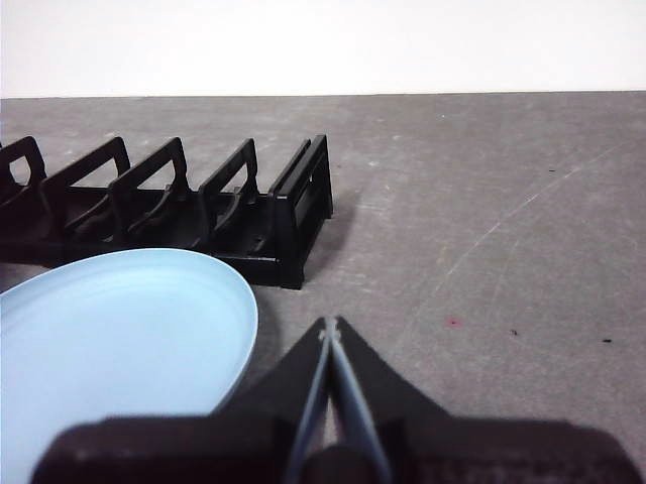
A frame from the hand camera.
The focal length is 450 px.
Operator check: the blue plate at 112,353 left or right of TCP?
left
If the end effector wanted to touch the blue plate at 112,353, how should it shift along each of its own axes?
5.7 in to the left, 4.2 in down and 6.0 in forward
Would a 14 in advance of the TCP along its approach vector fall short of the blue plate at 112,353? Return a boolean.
False
